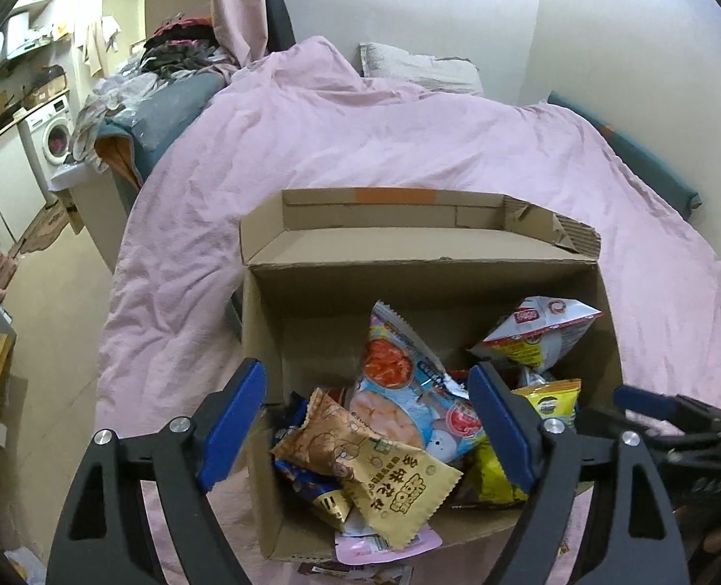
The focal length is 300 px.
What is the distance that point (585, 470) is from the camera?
53 millimetres

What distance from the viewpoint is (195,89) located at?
0.42 meters

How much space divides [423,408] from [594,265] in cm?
19.0

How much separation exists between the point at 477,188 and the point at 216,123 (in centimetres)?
48.2

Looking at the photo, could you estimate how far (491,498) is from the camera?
0.498 feet

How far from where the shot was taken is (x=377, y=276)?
197mm

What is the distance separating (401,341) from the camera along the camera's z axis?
0.20m

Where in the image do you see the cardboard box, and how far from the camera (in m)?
(602, 323), 0.194 m

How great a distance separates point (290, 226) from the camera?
333 mm

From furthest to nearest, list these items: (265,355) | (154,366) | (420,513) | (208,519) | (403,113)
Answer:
(403,113) > (154,366) > (265,355) > (420,513) > (208,519)

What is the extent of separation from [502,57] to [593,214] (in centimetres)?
130.5

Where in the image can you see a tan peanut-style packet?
(364, 468)

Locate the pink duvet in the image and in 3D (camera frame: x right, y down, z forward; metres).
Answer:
[364, 133], at (0.008, -0.386, 0.658)

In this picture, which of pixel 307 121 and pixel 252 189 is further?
pixel 307 121

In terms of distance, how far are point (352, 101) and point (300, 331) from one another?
2.478 ft

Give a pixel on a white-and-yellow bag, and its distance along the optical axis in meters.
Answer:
(534, 335), 0.199 meters

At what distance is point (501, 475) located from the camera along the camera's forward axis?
5.86 inches

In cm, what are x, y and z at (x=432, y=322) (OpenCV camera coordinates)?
(6.6, 2.8, 27.3)

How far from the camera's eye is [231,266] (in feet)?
1.16

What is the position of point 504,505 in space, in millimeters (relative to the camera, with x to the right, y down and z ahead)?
(100, 152, 154)

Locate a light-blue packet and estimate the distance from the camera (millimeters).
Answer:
(403,395), 185 millimeters

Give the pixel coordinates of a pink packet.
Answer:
[387, 552]

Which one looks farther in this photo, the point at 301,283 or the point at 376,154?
the point at 376,154
